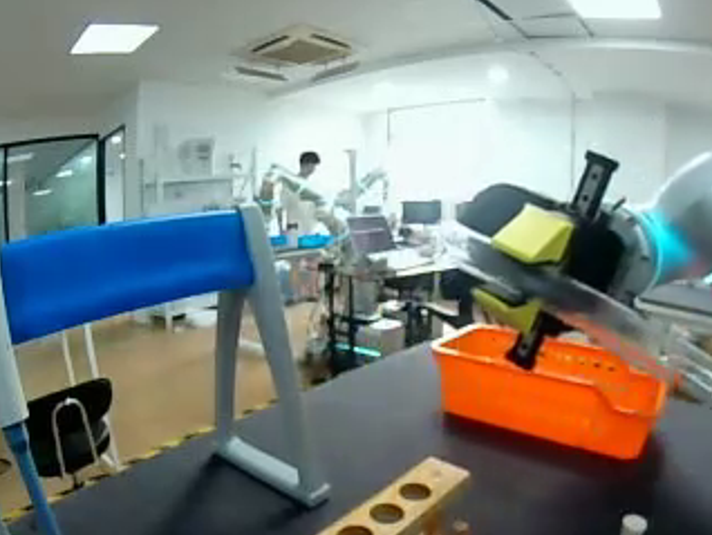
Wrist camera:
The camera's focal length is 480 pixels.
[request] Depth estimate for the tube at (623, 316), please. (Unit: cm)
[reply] Estimated at 19.1 centimeters.
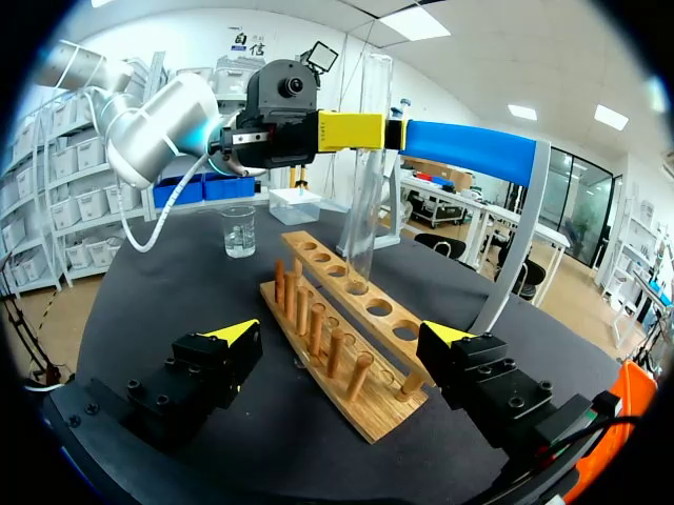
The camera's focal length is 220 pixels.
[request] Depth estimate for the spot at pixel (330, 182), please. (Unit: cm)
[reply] Estimated at 269.7 centimeters.
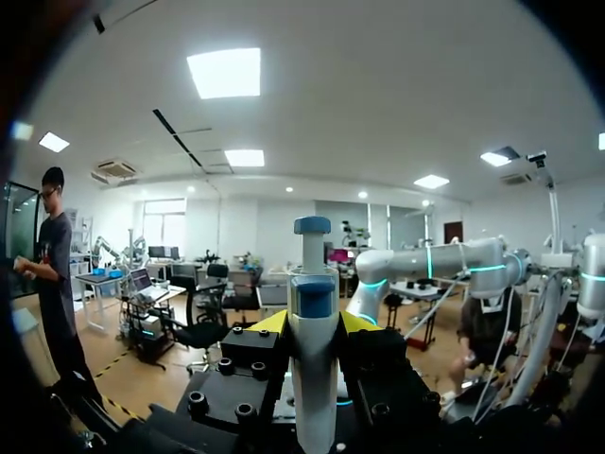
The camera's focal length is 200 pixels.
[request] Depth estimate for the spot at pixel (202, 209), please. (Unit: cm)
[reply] Estimated at 480.6 centimeters.
